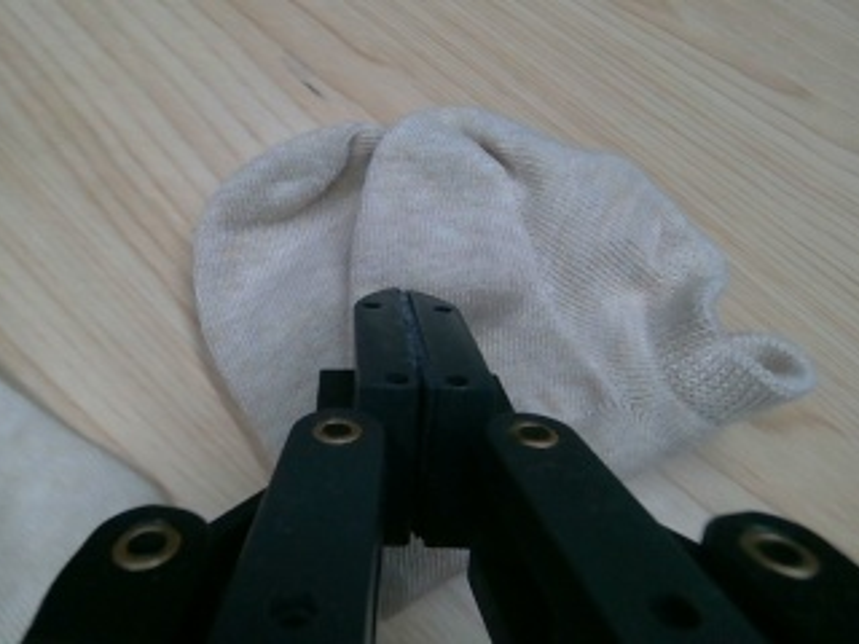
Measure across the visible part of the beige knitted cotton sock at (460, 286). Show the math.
Actual size ≈ 10.4 cm
Edge pixels: (198, 272), (715, 300)
Size in pixels = sqrt((715 - 198)^2 + (300 - 272)^2) = 518 px
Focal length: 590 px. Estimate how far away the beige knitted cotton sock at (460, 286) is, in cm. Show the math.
Distance = focal length * actual size / size in pixels = 590 * 10.4 / 518 = 11.8 cm
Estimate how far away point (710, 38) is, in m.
0.180
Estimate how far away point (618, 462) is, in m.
0.098
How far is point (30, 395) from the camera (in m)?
0.107
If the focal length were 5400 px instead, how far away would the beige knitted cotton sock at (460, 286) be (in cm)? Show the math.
Distance = focal length * actual size / size in pixels = 5400 * 10.4 / 518 = 108.4 cm
